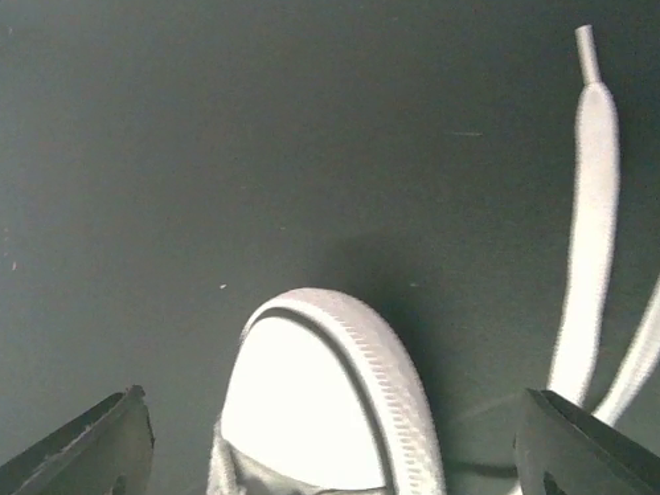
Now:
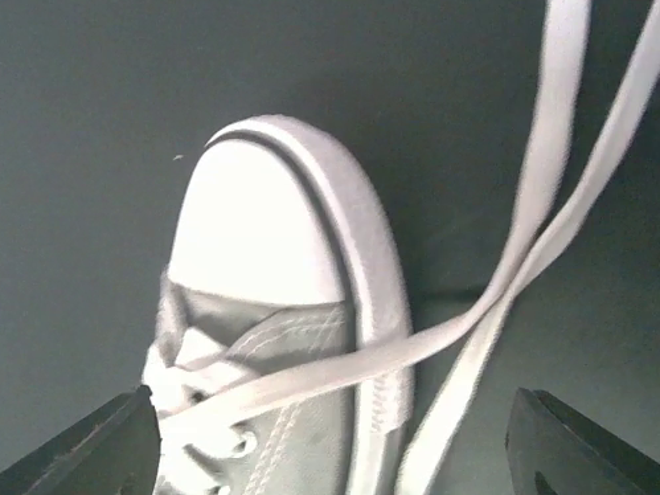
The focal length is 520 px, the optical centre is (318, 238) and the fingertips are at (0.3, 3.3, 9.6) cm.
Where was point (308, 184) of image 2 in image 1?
[349, 368]
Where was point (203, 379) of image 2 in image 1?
out of view
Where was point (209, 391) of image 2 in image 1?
out of view
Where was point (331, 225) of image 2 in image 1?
[372, 411]
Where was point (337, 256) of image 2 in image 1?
[378, 439]
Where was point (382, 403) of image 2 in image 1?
out of view
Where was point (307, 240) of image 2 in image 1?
[351, 420]
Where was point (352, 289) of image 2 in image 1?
[393, 474]
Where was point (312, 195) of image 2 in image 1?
[353, 375]
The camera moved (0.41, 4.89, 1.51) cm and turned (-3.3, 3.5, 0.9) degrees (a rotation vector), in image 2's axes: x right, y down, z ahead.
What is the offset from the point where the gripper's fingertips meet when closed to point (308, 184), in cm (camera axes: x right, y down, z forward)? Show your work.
Same point in image 1: (349, 368)
Lens distortion: small
Corrected for the turn = (349, 368) rotated by (3.3, -3.5, -0.9) degrees = (319, 336)
Disparity in y = 336 - 184 = 152 px
Pixels from centre = 336 - 238 = 98 px
Depth = (focal length · move down - pixels from centre · move ahead) / disparity = (520 · 4.89 - 98 · 1.51) / 152 = (2542.8 - 147.98) / 152 = 2394.82 / 152 = 15.8 cm
Right of the camera = (x - centre x) · depth / focal length = (308 - 318) · 15.8 / 520 = -0.3 cm
Down from the camera = (y - centre y) · depth / focal length = (184 - 238) · 15.8 / 520 = -1.6 cm
From the fingertips = (right, down, depth) - fingertips = (-0.3, -1.6, 15.8) - (0.3, 3.3, 9.6) = (-0.6, -4.9, 6.2) cm
Is that point where the fingertips would close? no
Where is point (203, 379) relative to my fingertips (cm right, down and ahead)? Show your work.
Same point in image 1: out of view, so can't triangulate
Estimated depth ≈ 15.0 cm
Right of the camera = (x - centre x) · depth / focal length = (203 - 318) · 15.0 / 520 = -3.3 cm
Down from the camera = (y - centre y) · depth / focal length = (379 - 238) · 15.0 / 520 = 4.1 cm
From the fingertips = (right, down, depth) - fingertips = (-3.3, 4.1, 15.0) - (0.3, 3.3, 9.6) = (-3.6, 0.8, 5.4) cm
Is that point where the fingertips would close? no
